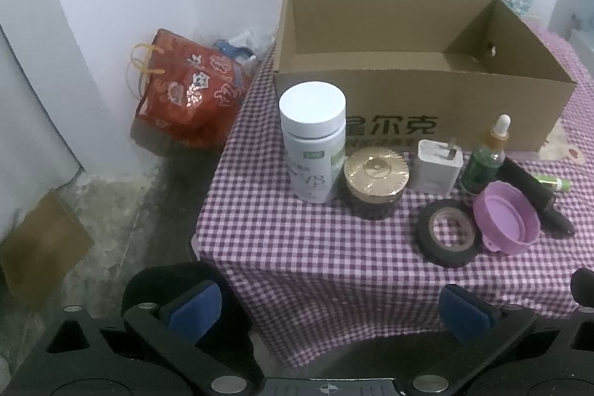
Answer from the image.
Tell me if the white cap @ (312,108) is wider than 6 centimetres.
No.

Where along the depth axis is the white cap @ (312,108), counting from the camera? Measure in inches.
9 inches.

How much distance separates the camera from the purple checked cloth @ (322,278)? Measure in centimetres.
27 centimetres.

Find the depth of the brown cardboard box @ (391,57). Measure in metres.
0.44 metres.

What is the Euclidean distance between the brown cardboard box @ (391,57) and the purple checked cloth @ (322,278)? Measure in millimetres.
330 millimetres.

